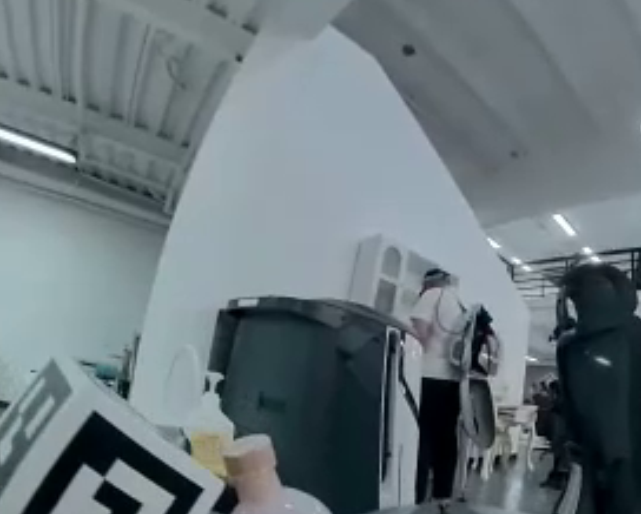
(1) Where in the image do you see a bottle, and how far from the camera (in feet)?
Solution: [262, 496], 0.6 ft
(2) Compared with pixel [309, 192], is pixel [538, 24] farther from the camera?
Solution: Yes.
(3) Please tell me the depth of pixel [562, 156] as seen from the camera.
Solution: 18.6 ft.
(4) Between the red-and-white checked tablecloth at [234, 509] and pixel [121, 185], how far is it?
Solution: Can't see any red-and-white checked tablecloth.
